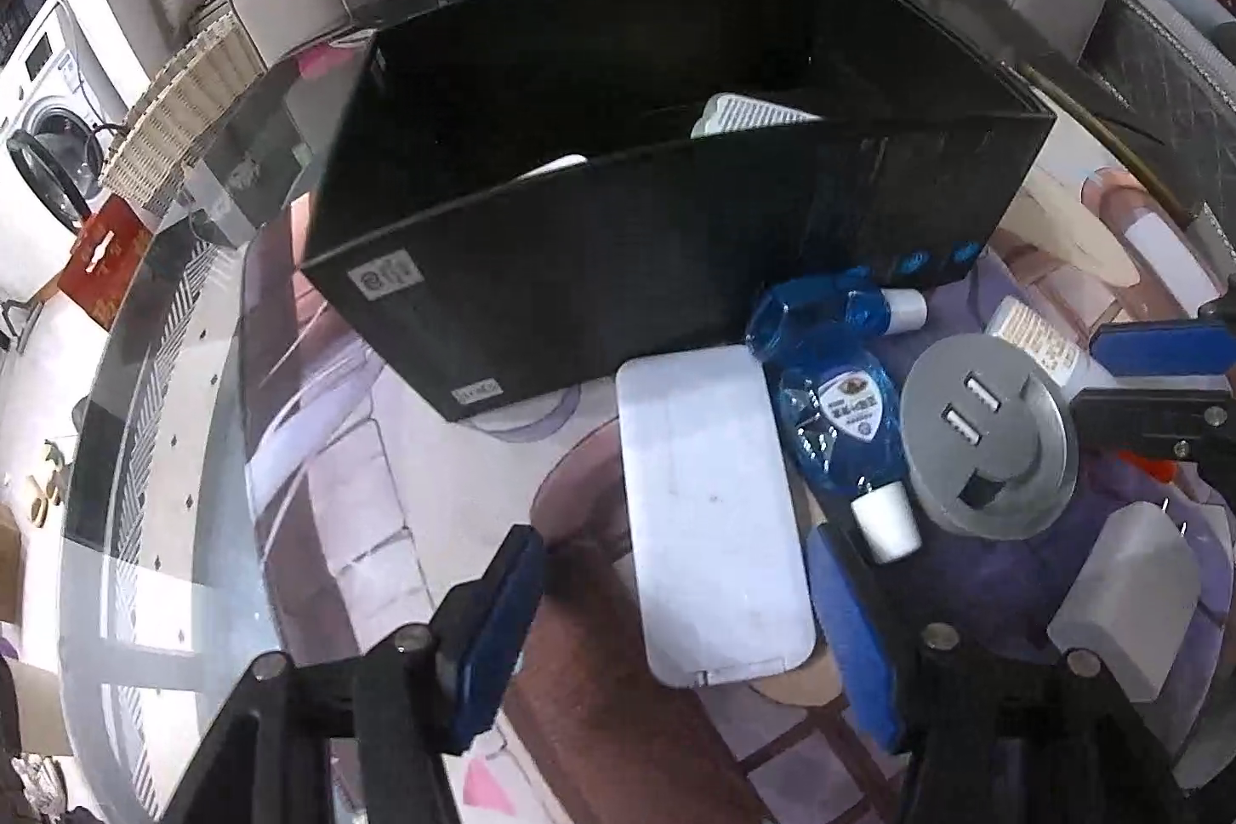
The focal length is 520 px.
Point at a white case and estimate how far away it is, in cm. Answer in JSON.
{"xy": [725, 606], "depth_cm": 11.6}
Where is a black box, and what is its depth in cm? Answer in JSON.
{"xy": [498, 287], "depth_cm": 10.0}
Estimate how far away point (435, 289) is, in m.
0.095
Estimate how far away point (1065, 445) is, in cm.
11.7
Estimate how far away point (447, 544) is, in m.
0.129
